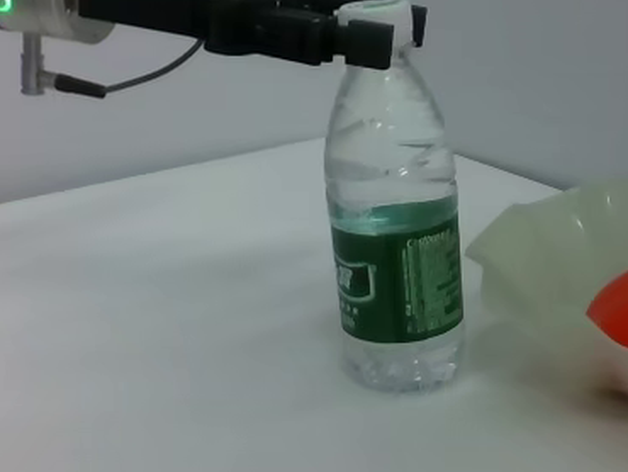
(1) Find the distance between the surface at (381, 253) and the surface at (326, 437). Answer in a sentence.
Solution: Taking depth into account, the surface at (381, 253) and the surface at (326, 437) are 8.4 centimeters apart.
(2) I'd like to know which is nearer the camera: the surface at (221, 128) or the surface at (381, 253). Answer in a sentence.
Solution: Of the surface at (221, 128) and the surface at (381, 253), nearest the camera position is the surface at (381, 253).
(3) Identify whichever of the surface at (455, 53) and the surface at (443, 401) lies farther from the camera. Answer in a sentence.
Solution: Ranking the surface at (455, 53) and the surface at (443, 401) by depth, the farther comes out as the surface at (455, 53).
(4) Please compute the straight-line distance between the surface at (340, 99) and the surface at (374, 333). Answer in a sentence.
Solution: Taking depth into account, the surface at (340, 99) and the surface at (374, 333) are 10.8 centimeters apart.
(5) Work out how far the surface at (326, 437) is from the camera's viewpoint. Answer in a sentence.
Solution: Seen from the camera, the surface at (326, 437) lies at a depth of 45.2 centimeters.
(6) If I'm looking through this camera, how far away is the surface at (340, 99)? Answer in a sentence.
Solution: The distance from the camera to the surface at (340, 99) is 45.6 centimeters.
(7) Is the camera more than 100 centimeters away from the surface at (374, 333)?
Solution: no
